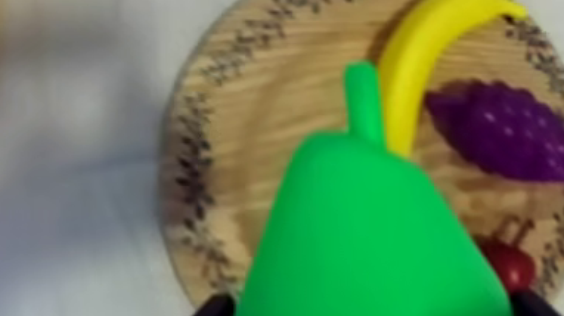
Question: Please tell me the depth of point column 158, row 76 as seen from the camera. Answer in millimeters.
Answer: 386 mm or so.

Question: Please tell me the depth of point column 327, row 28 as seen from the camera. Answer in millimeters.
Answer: 391 mm or so.

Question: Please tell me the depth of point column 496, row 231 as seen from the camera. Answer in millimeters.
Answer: 428 mm or so.

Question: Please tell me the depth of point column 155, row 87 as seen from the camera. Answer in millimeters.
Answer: 386 mm or so.

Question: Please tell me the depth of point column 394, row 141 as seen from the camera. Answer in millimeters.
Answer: 378 mm or so.

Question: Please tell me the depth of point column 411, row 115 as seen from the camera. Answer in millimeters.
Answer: 378 mm or so.

